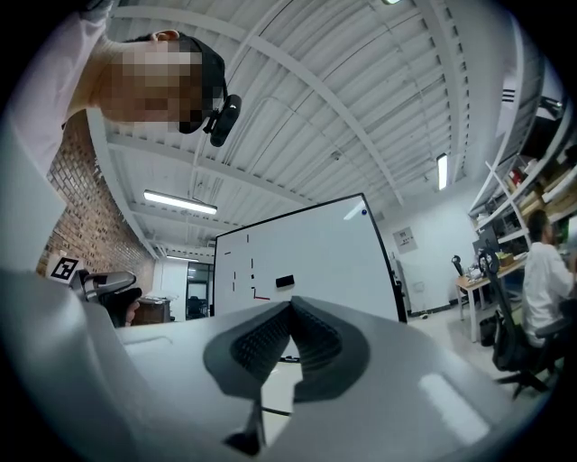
Input: Checking: how far is the whiteboard at (x=307, y=263) from my camera right now? Report lengths in metres. Number only.
Output: 0.76
Input: What's the 3D distance the whiteboard at (x=307, y=263) to point (x=269, y=234)? Report lengths in metres. Number only.
Output: 0.34
Input: Now find how far point (x=299, y=197) is from point (x=161, y=224). Report lengths in metres. Number only.
Output: 3.47
Input: which of point (x=161, y=224) and point (x=269, y=234) does the camera see from farther away
Output: point (x=161, y=224)
